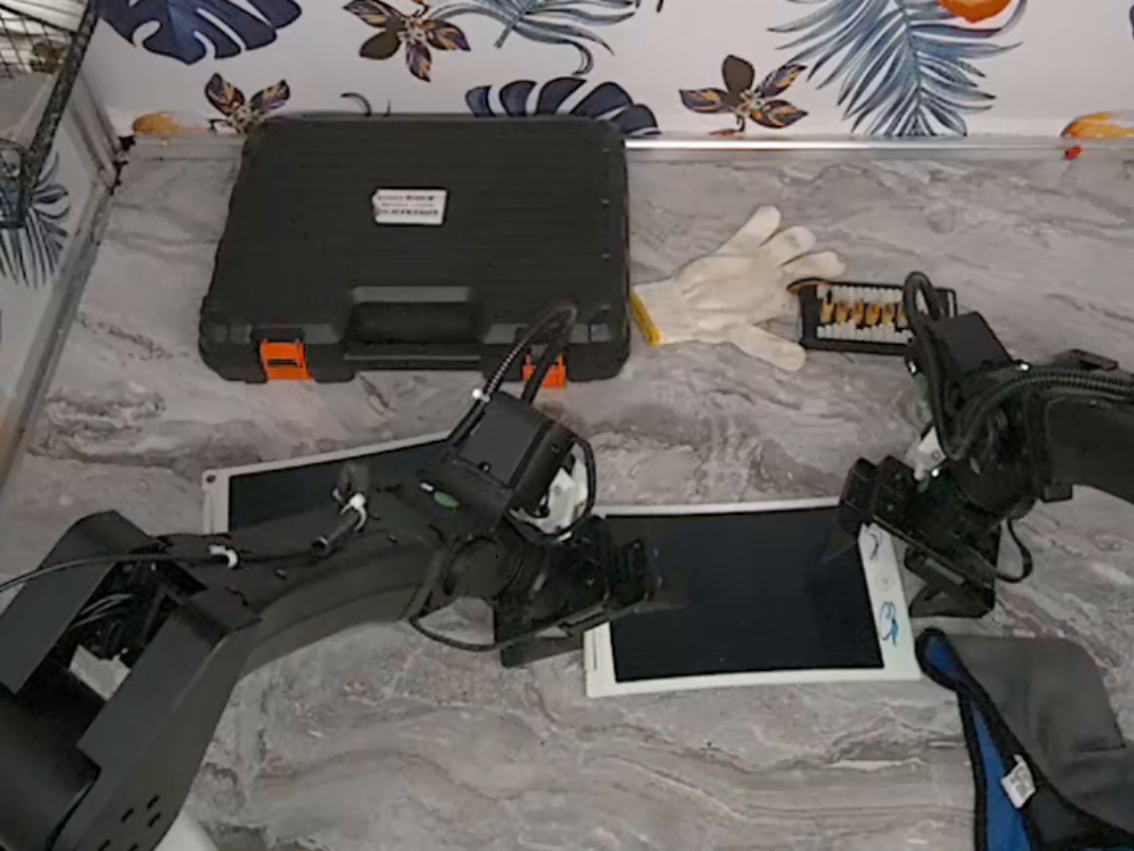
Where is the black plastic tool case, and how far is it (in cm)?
(427, 245), 107.2 cm
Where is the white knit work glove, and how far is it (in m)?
(741, 291), 1.121 m
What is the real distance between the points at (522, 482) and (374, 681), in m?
0.253
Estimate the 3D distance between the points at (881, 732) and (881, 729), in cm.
0.2
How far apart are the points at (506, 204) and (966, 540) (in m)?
0.503
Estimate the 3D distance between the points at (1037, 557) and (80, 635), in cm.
73.3
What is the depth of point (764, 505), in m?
0.989
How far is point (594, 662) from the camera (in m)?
0.893
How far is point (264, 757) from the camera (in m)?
0.856
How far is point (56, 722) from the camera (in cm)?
46.8
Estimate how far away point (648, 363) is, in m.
1.075
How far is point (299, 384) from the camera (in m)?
1.057
